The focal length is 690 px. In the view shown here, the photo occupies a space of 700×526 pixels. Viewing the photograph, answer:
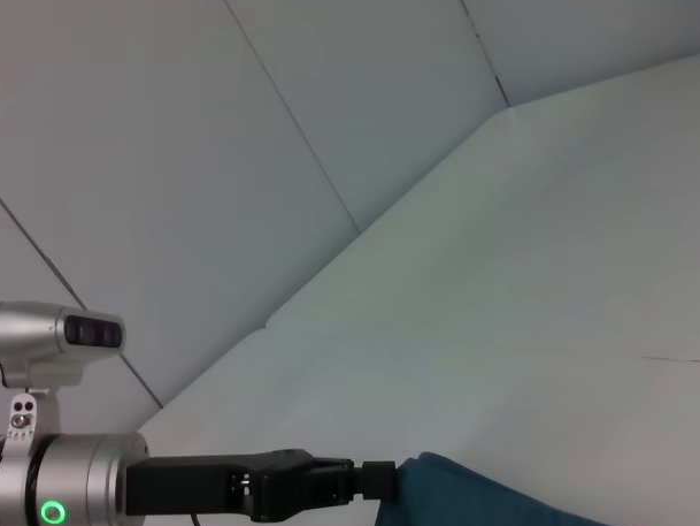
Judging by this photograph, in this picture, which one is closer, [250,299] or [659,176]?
[659,176]

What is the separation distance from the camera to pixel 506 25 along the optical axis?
108.6 centimetres

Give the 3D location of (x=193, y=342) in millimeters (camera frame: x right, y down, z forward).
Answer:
(-201, 102, 898)

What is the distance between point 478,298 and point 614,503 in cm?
30.0

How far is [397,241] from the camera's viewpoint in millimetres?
921

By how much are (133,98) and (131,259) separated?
0.20 meters

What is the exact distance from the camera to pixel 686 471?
37.3 cm

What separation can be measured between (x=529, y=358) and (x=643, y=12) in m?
0.62

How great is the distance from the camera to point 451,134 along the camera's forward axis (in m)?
1.14

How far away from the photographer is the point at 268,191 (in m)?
0.96

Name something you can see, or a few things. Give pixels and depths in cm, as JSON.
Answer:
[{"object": "shirt", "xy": [485, 509], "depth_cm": 40.8}]

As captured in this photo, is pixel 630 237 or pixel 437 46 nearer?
pixel 630 237

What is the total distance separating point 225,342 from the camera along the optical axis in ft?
3.02

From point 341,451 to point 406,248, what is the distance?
14.55 inches

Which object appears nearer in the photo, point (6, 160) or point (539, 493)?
point (539, 493)

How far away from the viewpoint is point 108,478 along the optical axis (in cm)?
38.1

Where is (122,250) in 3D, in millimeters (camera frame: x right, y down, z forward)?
(-275, -15, 847)

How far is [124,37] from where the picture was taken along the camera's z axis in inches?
33.25
